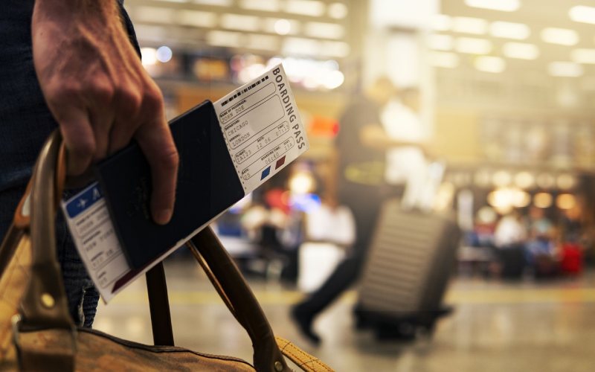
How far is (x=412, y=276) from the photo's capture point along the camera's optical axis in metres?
4.18

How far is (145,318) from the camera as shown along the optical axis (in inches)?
187

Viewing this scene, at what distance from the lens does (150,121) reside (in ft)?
2.13

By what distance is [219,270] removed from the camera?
77 centimetres

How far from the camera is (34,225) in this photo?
0.56m

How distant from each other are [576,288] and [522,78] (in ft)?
33.5

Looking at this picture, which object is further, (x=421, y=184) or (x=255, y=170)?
(x=421, y=184)

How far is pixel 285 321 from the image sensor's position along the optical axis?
4922 millimetres

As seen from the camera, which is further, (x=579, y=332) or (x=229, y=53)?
(x=229, y=53)

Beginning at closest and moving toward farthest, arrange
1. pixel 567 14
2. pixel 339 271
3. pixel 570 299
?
pixel 339 271
pixel 570 299
pixel 567 14

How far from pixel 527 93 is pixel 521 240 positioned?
587cm

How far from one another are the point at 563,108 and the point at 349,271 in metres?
16.8

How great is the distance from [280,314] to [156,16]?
41.3 ft

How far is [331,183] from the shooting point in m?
16.5

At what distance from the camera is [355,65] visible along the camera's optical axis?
734cm

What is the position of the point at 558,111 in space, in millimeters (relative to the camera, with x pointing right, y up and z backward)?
(7551, 2165, -18984)

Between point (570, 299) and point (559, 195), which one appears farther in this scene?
point (559, 195)

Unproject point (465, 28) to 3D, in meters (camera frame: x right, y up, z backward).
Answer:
(3.68, 3.45, -14.39)

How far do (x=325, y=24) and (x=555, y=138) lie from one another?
785cm

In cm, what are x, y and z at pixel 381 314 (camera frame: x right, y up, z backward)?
(54, -83, -422)

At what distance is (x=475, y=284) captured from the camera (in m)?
10.5

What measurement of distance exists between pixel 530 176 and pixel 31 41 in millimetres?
19596

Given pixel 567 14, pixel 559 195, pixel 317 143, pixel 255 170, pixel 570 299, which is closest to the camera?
pixel 255 170
